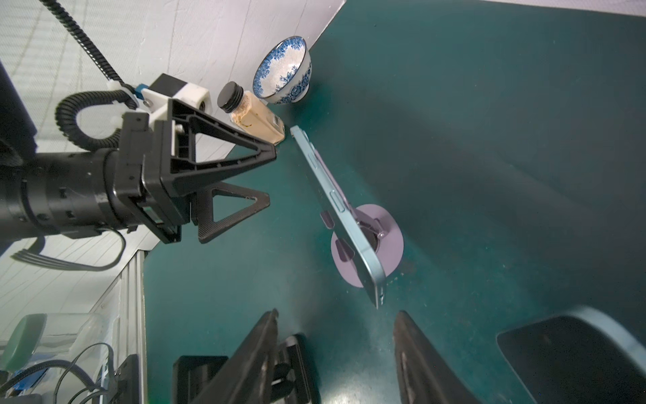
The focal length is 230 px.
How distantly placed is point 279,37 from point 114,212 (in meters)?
0.437

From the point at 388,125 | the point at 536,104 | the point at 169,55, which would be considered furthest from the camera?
the point at 169,55

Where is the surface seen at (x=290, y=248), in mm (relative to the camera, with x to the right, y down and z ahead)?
(-60, 70, 312)

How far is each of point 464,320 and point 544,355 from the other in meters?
0.089

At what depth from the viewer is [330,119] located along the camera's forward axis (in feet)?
1.193

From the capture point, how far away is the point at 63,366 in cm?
39.9

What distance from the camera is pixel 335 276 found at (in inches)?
10.38

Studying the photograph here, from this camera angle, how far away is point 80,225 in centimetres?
16.1

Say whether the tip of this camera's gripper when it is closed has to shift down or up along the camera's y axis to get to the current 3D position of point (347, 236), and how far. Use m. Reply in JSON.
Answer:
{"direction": "up", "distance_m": 0.026}

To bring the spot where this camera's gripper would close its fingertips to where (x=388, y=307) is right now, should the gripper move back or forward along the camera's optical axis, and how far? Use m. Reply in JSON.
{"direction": "forward", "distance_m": 0.129}

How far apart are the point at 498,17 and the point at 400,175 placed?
22.0cm

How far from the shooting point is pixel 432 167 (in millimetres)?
252

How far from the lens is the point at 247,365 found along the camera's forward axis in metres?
0.064

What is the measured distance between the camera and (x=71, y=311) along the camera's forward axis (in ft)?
1.733

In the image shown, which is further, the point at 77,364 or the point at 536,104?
the point at 77,364

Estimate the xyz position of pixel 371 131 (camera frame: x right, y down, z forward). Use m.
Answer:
(0.051, -0.081, 0.312)

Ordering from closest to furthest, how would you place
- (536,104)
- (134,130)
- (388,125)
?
(134,130), (536,104), (388,125)

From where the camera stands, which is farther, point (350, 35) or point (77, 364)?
point (77, 364)

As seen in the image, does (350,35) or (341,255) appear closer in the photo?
(341,255)

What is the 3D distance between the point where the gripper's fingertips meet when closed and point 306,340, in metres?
0.193

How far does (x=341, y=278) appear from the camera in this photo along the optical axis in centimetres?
25.9

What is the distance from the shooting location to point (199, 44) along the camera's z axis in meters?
0.402

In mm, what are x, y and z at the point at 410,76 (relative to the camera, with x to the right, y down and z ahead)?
(104, -151, 313)

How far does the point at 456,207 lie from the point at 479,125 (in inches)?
3.50

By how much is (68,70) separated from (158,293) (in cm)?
36.7

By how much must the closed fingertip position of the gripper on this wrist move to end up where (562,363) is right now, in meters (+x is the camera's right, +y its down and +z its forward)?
(0.101, 0.019, 0.005)

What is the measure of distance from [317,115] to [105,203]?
0.291 meters
